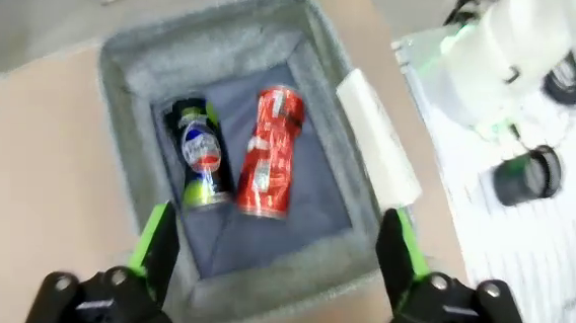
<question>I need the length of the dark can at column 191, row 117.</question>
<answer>10.8 centimetres</answer>
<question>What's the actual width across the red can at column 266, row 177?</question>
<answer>4.4 centimetres</answer>
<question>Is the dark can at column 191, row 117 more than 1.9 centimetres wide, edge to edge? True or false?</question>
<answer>true</answer>
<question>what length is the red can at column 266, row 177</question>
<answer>12.7 centimetres</answer>
